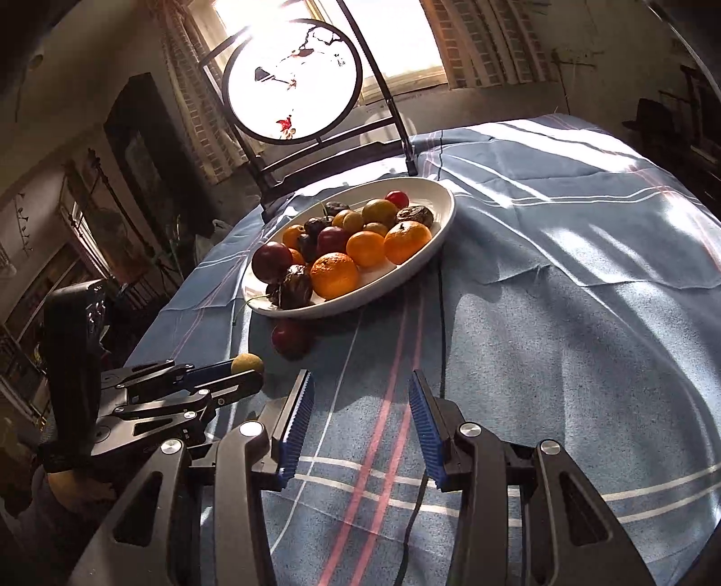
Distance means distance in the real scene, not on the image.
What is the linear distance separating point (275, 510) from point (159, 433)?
3.30 inches

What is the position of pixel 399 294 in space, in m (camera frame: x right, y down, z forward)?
(0.032, -0.011, 0.238)

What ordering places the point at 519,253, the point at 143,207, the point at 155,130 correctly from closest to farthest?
1. the point at 519,253
2. the point at 155,130
3. the point at 143,207

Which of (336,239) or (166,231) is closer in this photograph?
(336,239)

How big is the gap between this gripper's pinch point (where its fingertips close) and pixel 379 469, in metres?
0.05

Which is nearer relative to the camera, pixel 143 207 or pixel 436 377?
pixel 436 377

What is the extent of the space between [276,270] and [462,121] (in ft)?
3.66

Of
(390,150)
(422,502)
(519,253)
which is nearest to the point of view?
(422,502)

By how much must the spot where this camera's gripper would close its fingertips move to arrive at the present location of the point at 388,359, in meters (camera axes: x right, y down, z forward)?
(0.017, 0.001, 0.063)

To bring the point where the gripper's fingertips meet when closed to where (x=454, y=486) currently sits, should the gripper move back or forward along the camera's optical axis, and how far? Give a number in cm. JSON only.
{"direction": "back", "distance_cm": 6.5}

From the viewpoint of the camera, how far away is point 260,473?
0.06m

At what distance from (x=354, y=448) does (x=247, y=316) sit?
0.21 meters

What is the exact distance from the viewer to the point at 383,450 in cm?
14.3

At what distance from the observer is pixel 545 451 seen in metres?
0.06

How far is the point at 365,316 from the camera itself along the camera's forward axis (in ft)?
0.77

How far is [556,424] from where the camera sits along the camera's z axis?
11.0 cm

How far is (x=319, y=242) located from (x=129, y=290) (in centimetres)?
341.2

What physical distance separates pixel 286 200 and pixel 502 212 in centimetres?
56.0

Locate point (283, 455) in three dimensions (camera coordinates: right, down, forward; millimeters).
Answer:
(-23, 44, 72)

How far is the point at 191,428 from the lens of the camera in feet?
0.38

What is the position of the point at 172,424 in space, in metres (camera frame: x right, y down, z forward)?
(-0.098, 0.061, 0.110)

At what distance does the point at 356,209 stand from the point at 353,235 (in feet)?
0.34

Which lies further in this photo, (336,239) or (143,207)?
(143,207)

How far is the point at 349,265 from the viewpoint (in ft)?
0.79

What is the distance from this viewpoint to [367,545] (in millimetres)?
101

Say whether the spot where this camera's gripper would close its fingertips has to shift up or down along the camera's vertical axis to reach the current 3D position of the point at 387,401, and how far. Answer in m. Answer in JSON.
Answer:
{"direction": "down", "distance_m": 0.023}

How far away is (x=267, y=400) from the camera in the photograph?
207 mm
